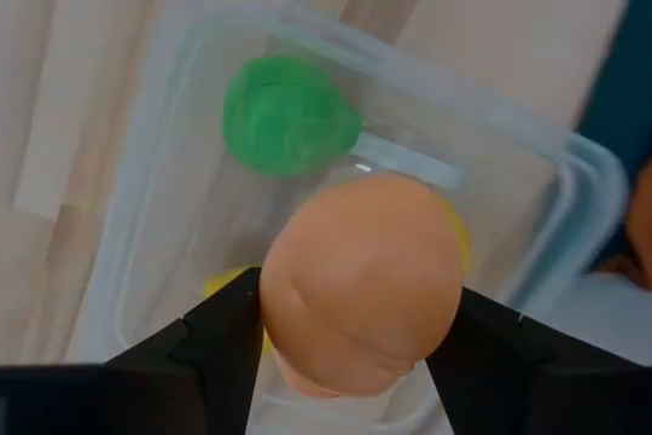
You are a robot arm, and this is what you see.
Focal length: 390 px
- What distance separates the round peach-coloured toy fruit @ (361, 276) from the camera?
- about 79 mm
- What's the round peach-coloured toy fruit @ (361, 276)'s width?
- about 44 mm
